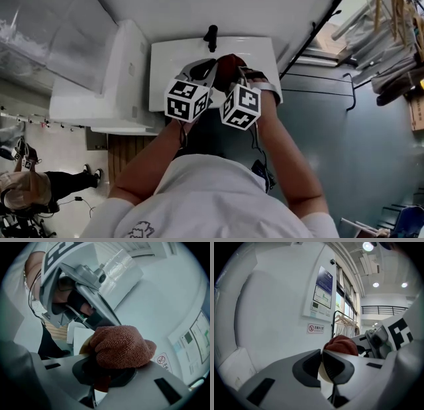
How far apart, point to point, are the surface at (79, 316) and the surface at (63, 337) in centimeters?
Answer: 148.7 centimetres.
How far apart, point to point, are the surface at (136, 312) and the surface at (77, 348) in centimeters?
Answer: 67.2 centimetres.
How far apart, point to point, are the surface at (106, 295) and the surface at (92, 315) in centimeters?
Answer: 51.0 centimetres.
How far does the surface at (106, 295) lie from the point of view of this shot in centimeters?
Answer: 48.4 centimetres.
Work out how far the surface at (92, 315) is from the camera's viewpoint. Use centimeters.
Answer: 7.3 centimetres.
Which is more close to camera, the surface at (63, 337) or the surface at (79, 316)?
Answer: The surface at (79, 316).
